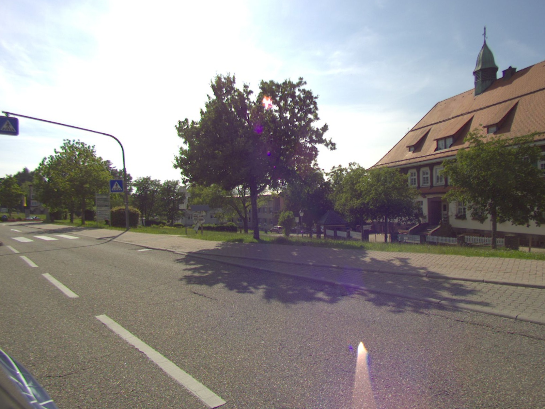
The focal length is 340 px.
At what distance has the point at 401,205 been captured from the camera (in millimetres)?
31143

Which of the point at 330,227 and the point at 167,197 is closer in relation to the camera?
the point at 330,227

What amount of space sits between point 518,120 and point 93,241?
34.2 metres

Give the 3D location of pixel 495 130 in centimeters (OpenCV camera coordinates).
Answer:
(2091, -672, 3091)

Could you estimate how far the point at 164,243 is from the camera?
14.3 metres

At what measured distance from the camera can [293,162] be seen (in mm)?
11217

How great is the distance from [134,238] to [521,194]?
955 inches

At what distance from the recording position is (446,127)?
39.3 metres

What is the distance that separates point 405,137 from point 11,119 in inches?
1722

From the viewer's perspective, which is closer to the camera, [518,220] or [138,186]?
[518,220]

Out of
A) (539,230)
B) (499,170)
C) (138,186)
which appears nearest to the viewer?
(499,170)

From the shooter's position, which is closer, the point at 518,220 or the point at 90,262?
the point at 90,262

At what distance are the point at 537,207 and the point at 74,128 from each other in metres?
29.5

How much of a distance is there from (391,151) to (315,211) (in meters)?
13.6

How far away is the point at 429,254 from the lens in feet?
28.0

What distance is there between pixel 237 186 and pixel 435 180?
99.9 ft

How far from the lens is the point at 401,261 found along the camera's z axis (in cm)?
799

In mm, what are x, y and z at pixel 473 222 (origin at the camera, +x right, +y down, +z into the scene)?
(19580, 1689, 32238)

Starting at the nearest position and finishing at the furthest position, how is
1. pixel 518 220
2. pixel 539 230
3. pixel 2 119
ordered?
1. pixel 2 119
2. pixel 518 220
3. pixel 539 230

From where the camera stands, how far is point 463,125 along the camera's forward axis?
35.7m

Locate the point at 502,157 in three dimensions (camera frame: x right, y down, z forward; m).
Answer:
(15.71, -3.10, 22.46)

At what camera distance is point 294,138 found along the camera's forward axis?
11.0m

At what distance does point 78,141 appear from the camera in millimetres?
51331
